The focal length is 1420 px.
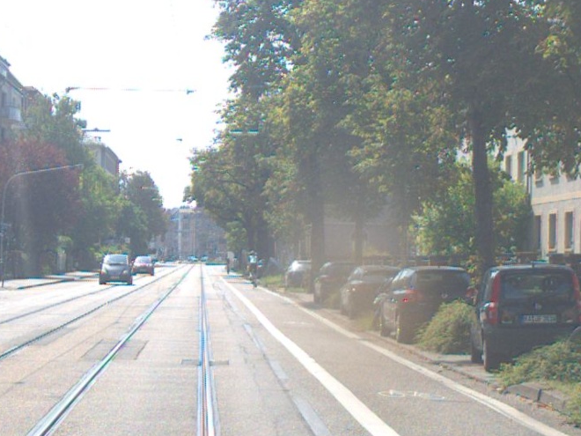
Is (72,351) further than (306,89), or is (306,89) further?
(306,89)

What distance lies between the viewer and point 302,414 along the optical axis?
14222 mm

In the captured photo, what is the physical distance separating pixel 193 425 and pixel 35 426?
1.44m

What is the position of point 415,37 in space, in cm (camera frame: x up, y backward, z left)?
(305, -2547, -220)

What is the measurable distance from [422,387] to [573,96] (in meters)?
7.09

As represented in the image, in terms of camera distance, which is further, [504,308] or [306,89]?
[306,89]

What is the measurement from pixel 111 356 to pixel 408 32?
813 centimetres

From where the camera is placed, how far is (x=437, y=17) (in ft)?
87.9

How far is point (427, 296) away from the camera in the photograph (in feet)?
94.1

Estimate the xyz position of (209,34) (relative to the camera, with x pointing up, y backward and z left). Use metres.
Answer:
(7.15, -58.43, 3.37)

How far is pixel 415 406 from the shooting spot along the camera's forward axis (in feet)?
51.3

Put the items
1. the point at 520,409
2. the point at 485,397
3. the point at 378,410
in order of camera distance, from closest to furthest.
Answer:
the point at 378,410
the point at 520,409
the point at 485,397

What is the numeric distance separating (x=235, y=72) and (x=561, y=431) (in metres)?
45.1

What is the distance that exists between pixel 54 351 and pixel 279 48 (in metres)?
34.6

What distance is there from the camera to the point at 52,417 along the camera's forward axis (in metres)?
13.6

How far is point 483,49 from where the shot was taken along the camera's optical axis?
24.2 m

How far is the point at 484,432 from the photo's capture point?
13.5 m

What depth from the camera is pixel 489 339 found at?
70.3 feet

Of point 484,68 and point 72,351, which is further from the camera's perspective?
point 484,68

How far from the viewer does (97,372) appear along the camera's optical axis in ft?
61.5

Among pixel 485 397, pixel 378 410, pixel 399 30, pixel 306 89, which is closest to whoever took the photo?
pixel 378 410

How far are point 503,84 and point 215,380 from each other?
865cm

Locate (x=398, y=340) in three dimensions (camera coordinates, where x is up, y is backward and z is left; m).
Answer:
(-2.42, -29.67, -2.22)
